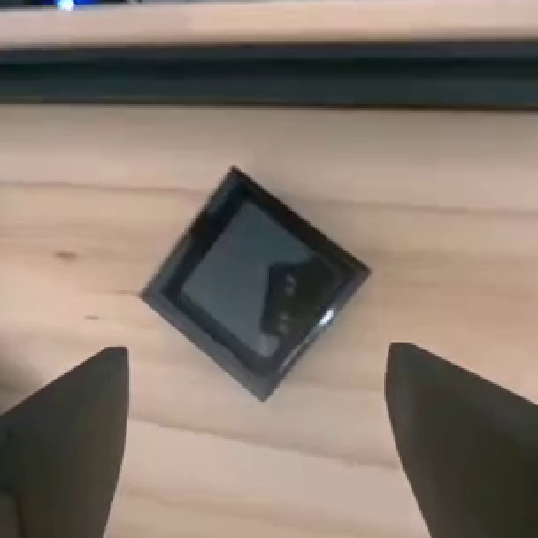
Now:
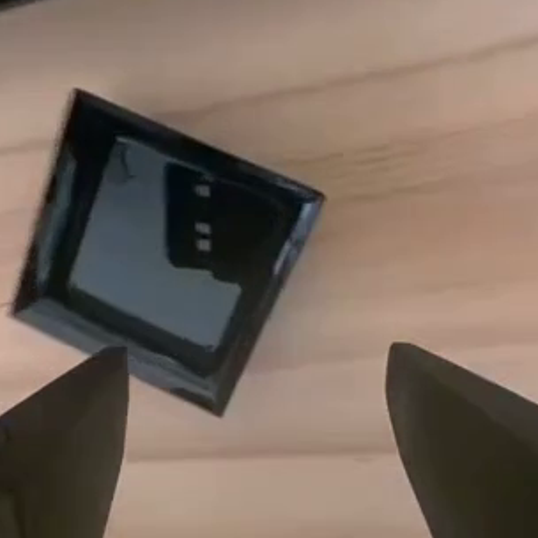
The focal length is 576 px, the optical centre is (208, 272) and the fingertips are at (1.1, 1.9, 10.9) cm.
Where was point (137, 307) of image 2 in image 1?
[221, 316]
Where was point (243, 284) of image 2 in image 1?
[298, 321]
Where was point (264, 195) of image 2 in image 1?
[331, 266]
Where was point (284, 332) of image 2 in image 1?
[317, 360]
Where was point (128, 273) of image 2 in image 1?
[224, 293]
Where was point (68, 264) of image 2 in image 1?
[184, 277]
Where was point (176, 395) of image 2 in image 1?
[238, 381]
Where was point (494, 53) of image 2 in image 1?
[503, 214]
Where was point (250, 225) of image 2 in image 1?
[315, 283]
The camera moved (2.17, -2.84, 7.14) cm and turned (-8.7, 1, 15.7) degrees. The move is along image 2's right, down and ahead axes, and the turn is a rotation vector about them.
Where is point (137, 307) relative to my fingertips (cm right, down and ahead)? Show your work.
In image 1: (221, 316)
Lens distortion: small
Without the rotation = (221, 316) rotated by (8.7, -1, -15.7) degrees = (211, 226)
Parallax in y = 226 - 307 = -81 px
Pixels from centre = 226 - 272 = -46 px
Depth = (focal length * move down - pixels from centre * move ahead) / parallax = (576 * (-2.84) - (-46) * 7.14) / (-81) = (-1635.84 - (-328.44)) / (-81) = -1307.4 / (-81) = 16.1 cm
Right of the camera = (x - centre x) * depth / focal length = (137 - 208) * 16.1 / 576 = -2.0 cm
Down from the camera = (y - centre y) * depth / focal length = (307 - 272) * 16.1 / 576 = 1.0 cm
From the fingertips = (right, down, depth) - fingertips = (-2.0, 1.0, 16.1) - (1.1, 1.9, 10.9) = (-3.1, -0.9, 5.2) cm
Between the fingers? no
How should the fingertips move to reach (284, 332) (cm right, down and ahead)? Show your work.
In image 1: (317, 360)
Lens distortion: small
Without the rotation = (317, 360) rotated by (8.7, -1, -15.7) degrees = (314, 242)
Parallax in y = 242 - 332 = -90 px
Pixels from centre = 242 - 272 = -30 px
Depth = (focal length * move down - pixels from centre * move ahead) / parallax = (576 * (-2.84) - (-30) * 7.14) / (-90) = (-1635.84 - (-214.2)) / (-90) = -1421.64 / (-90) = 15.8 cm
Right of the camera = (x - centre x) * depth / focal length = (284 - 208) * 15.8 / 576 = 2.1 cm
Down from the camera = (y - centre y) * depth / focal length = (332 - 272) * 15.8 / 576 = 1.6 cm
From the fingertips = (right, down, depth) - fingertips = (2.1, 1.6, 15.8) - (1.1, 1.9, 10.9) = (1.0, -0.3, 4.9) cm
Between the fingers? no
